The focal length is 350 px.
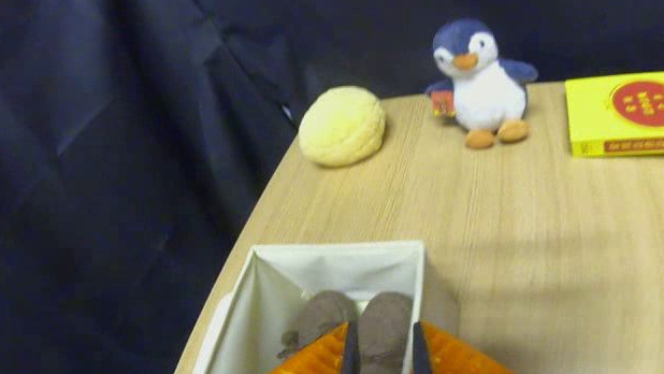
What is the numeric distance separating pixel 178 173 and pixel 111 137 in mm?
212

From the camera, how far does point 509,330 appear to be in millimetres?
323

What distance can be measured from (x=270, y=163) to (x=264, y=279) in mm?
746

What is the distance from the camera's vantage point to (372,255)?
0.969 ft

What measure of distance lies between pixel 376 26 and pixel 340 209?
47.8 centimetres

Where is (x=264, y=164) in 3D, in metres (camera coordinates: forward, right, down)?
(1.060, -0.206, -0.076)

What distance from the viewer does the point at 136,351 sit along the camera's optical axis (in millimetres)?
671

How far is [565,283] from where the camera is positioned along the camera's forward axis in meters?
0.327

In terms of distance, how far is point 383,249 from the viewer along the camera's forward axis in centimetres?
28.9

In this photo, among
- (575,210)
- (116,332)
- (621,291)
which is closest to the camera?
(621,291)

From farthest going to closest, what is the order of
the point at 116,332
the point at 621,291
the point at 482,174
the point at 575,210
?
the point at 116,332, the point at 482,174, the point at 575,210, the point at 621,291

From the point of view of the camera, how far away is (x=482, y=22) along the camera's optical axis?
1.905 feet

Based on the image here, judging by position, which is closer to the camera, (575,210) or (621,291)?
(621,291)

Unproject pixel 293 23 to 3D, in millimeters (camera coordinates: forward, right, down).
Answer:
(795, -108, -469)

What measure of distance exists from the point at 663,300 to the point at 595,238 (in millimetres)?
133

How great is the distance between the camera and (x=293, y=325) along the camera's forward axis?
379 millimetres

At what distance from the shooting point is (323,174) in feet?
2.208

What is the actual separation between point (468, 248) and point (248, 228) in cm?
41.1

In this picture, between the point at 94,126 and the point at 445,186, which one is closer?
the point at 445,186

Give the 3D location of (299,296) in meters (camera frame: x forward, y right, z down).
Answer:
(0.391, -0.041, 0.144)

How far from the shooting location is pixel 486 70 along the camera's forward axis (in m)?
0.466

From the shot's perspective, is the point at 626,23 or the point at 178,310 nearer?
the point at 626,23

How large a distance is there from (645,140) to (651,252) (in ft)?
0.608
